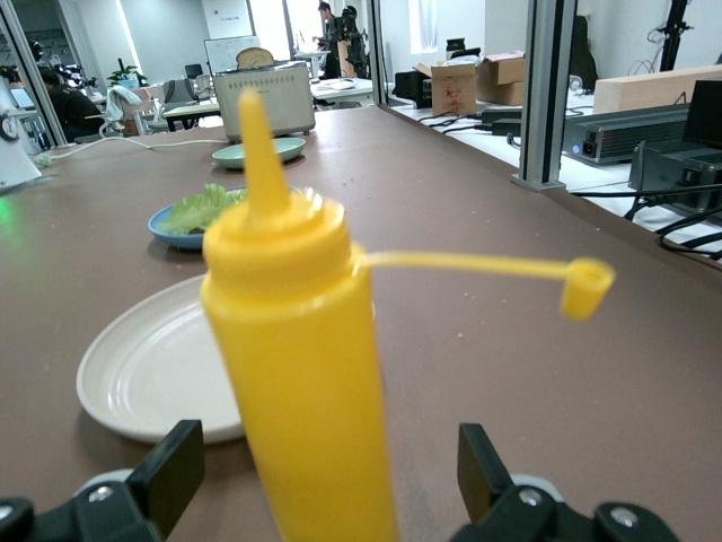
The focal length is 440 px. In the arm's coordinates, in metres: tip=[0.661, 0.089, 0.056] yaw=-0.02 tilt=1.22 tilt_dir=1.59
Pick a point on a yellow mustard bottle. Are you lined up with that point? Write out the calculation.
Yellow mustard bottle: at (287, 287)
Where the gripper would land if lowered straight down: (354, 530)
Gap right in the image ≈ 0.002 m
Gap up in the image ≈ -0.031 m (measured in the arm's xy plane; from this camera angle, the point appears above the landing spot)
Image right, in the arm's axes = (cos(yaw), sin(yaw)) = (cos(-0.02), sin(-0.02)) = (1.000, -0.020)
Image up, in the arm's axes = (-sin(yaw), cos(yaw)) = (0.020, 1.000)
Move = gap right · image right + gap up · image up = 0.002 · (1.000, -0.020) + (-0.031) · (0.020, 1.000) = (0.001, -0.031) m
New position = tip + move = (0.661, 0.089) + (0.001, -0.031) = (0.662, 0.058) m
Distance to move = √(0.001² + (-0.031)²) = 0.031 m
Lined up (within 0.02 m)? 0.031 ≥ 0.02, so no
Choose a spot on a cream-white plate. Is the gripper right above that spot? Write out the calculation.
Cream-white plate: at (151, 373)
Where the gripper would land if lowered straight down: (354, 530)
Gap right in the image ≈ -0.139 m
Gap up in the image ≈ 0.116 m
Image right, in the arm's axes = (cos(yaw), sin(yaw)) = (cos(-0.02), sin(-0.02)) = (1.000, -0.020)
Image up, in the arm's axes = (-sin(yaw), cos(yaw)) = (0.020, 1.000)
Move = gap right · image right + gap up · image up = -0.139 · (1.000, -0.020) + 0.116 · (0.020, 1.000) = (-0.137, 0.119) m
New position = tip + move = (0.661, 0.089) + (-0.137, 0.119) = (0.524, 0.208) m
Distance to move = √((-0.137)² + 0.119²) = 0.181 m
Lined up (within 0.02 m)? 0.181 ≥ 0.02, so no
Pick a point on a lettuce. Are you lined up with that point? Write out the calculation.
Lettuce: at (194, 213)
Where the gripper would land if lowered straight down: (354, 530)
Gap right in the image ≈ -0.189 m
Gap up in the image ≈ 0.376 m
Image right, in the arm's axes = (cos(yaw), sin(yaw)) = (cos(-0.02), sin(-0.02)) = (1.000, -0.020)
Image up, in the arm's axes = (-sin(yaw), cos(yaw)) = (0.020, 1.000)
Move = gap right · image right + gap up · image up = -0.189 · (1.000, -0.020) + 0.376 · (0.020, 1.000) = (-0.181, 0.380) m
New position = tip + move = (0.661, 0.089) + (-0.181, 0.380) = (0.480, 0.469) m
Distance to move = √((-0.181)² + 0.380²) = 0.421 m
Lined up (within 0.02 m)? 0.421 ≥ 0.02, so no
